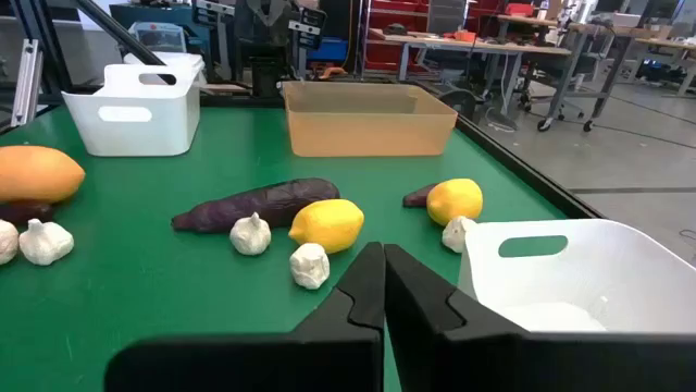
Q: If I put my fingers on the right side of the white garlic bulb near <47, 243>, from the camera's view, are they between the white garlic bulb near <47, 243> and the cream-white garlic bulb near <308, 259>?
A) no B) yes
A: B
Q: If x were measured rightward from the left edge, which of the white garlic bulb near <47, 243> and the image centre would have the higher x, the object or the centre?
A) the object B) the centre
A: B
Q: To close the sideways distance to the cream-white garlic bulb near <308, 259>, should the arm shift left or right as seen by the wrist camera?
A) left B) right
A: A
